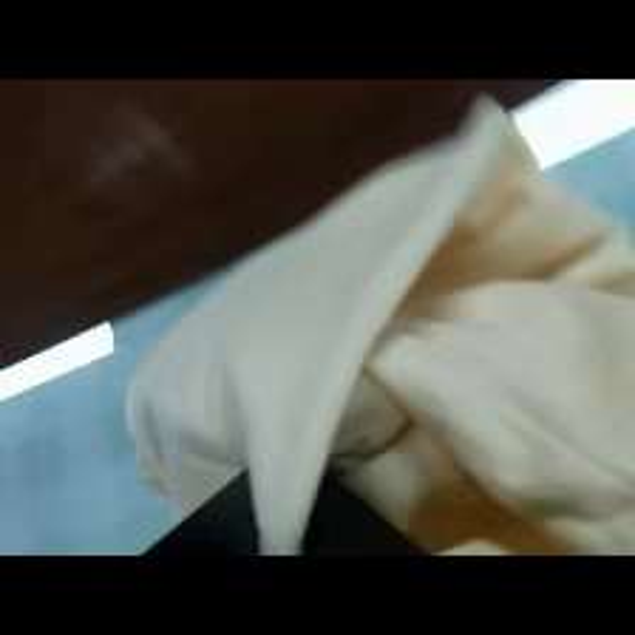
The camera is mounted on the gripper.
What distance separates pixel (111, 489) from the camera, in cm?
45.4 centimetres
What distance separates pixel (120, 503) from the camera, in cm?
44.8 centimetres
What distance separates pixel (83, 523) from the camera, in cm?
45.7 centimetres
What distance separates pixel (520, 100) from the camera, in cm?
40.3 centimetres
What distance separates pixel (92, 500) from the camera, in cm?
45.9 centimetres
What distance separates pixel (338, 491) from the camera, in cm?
16.8 centimetres
